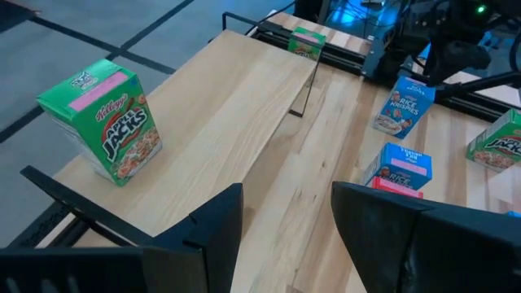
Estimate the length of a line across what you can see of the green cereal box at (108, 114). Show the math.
True size: about 12.3 cm
Edge pixels: (75, 75), (147, 160)
Apparent size = sqrt((147 - 75)^2 + (160 - 75)^2) = 111 px
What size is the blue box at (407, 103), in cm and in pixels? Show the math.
True size: about 12.9 cm
Edge pixels: (390, 133), (420, 82)
Apparent size = sqrt((420 - 390)^2 + (133 - 82)^2) = 59 px
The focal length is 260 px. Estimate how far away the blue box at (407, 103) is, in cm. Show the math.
Depth = focal length * true size / apparent size = 260 * 12.9 / 59 = 56.8 cm
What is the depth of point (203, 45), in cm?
212.5
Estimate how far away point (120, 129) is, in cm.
26.1
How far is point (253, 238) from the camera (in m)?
0.438
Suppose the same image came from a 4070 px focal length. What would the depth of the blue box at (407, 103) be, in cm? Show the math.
Depth = focal length * true size / apparent size = 4070 * 12.9 / 59 = 889.9 cm
